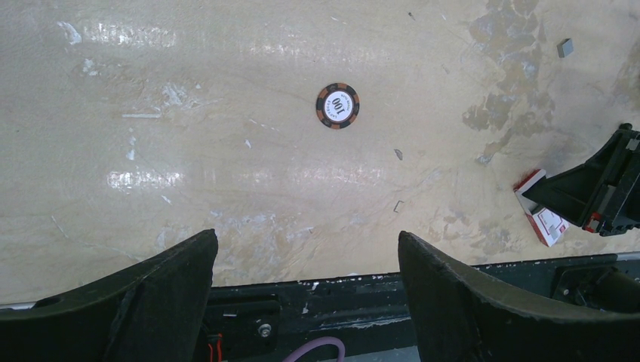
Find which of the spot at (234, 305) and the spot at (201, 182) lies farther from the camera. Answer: spot at (234, 305)
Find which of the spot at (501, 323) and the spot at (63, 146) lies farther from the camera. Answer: spot at (63, 146)
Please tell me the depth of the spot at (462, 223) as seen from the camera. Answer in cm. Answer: 38.4
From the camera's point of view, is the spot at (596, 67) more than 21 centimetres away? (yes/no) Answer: Yes.
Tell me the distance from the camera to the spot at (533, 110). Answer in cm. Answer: 35.8
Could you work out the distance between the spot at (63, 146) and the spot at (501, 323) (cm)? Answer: 28.9
